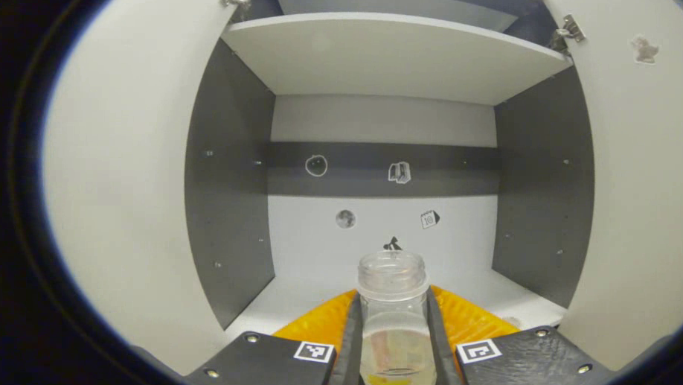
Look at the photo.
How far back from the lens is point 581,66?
15.2 centimetres.

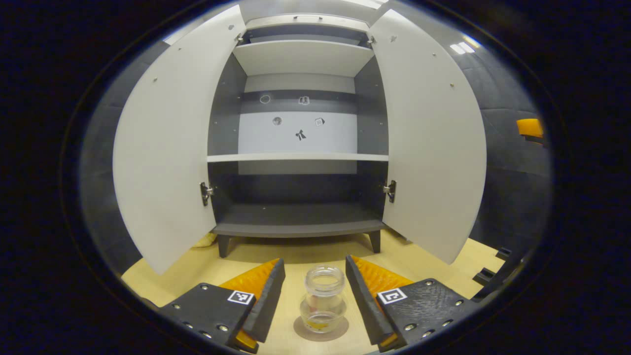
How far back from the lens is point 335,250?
48.3 centimetres.

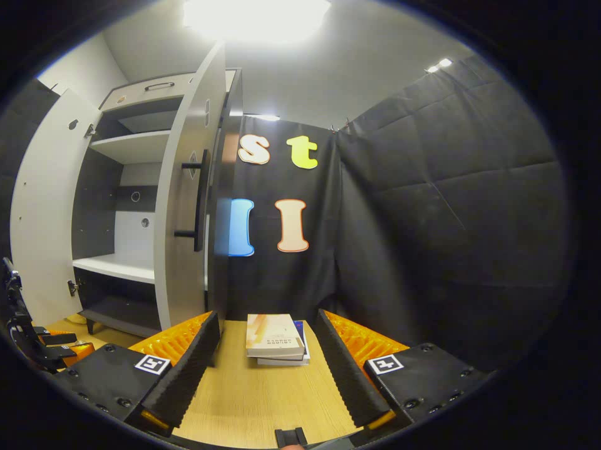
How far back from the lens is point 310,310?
104.5 centimetres.

